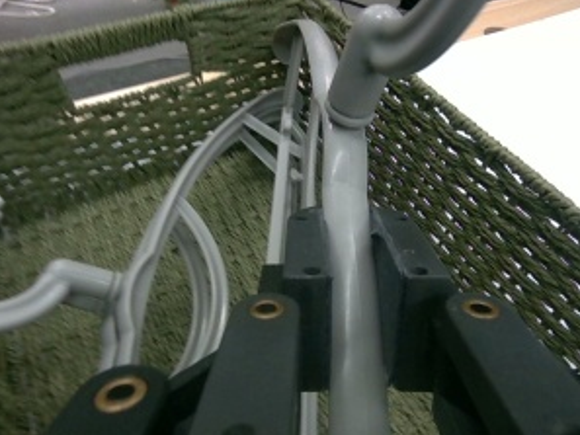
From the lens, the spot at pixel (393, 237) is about 0.092m away.
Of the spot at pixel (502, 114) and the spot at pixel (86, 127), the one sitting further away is the spot at pixel (502, 114).
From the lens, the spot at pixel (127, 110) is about 0.286m away.
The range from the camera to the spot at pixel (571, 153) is 0.379m.
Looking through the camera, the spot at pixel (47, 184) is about 0.287m away.
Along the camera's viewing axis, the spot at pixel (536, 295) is 0.215m out.
